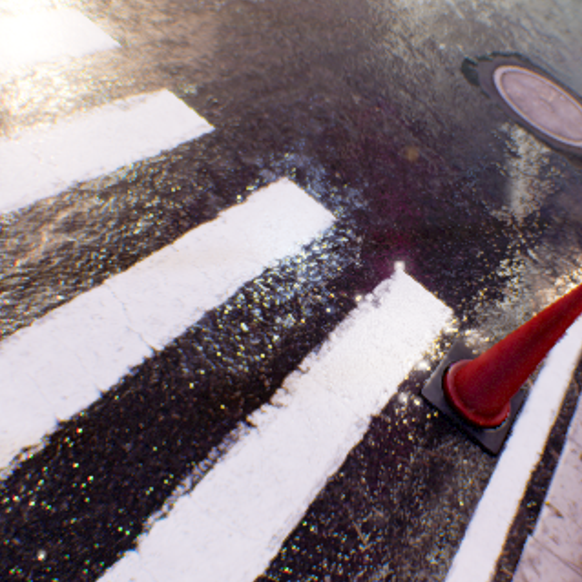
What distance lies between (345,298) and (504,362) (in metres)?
0.74

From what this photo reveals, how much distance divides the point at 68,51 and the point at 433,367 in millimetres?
2291

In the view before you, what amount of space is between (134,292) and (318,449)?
88 centimetres

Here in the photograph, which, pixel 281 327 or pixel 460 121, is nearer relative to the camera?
pixel 281 327

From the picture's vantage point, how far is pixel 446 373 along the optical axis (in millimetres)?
2429

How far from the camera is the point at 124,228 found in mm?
2416

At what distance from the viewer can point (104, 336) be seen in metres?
2.10

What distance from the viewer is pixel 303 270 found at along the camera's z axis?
2.58m

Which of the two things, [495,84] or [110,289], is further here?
[495,84]

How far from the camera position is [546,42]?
5654 mm

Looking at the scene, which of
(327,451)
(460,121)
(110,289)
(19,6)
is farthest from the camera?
(460,121)

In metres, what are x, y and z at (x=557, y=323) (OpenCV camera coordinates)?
(0.95, 0.12, 1.95)

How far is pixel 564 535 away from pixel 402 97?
2.85m

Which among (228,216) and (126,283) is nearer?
(126,283)

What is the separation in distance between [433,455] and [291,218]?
1246mm

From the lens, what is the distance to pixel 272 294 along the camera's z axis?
244 centimetres

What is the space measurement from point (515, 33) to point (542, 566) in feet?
16.9

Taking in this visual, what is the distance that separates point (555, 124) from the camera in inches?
176

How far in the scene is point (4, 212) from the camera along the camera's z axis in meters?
2.29

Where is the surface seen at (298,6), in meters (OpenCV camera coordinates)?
(0.08, -2.04, 4.15)

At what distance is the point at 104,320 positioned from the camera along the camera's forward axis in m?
2.14

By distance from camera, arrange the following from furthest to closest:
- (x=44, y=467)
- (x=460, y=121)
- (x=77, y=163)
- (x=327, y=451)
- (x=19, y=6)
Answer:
(x=460, y=121) → (x=19, y=6) → (x=77, y=163) → (x=327, y=451) → (x=44, y=467)

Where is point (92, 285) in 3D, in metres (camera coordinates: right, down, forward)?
(-0.68, -0.02, 2.21)
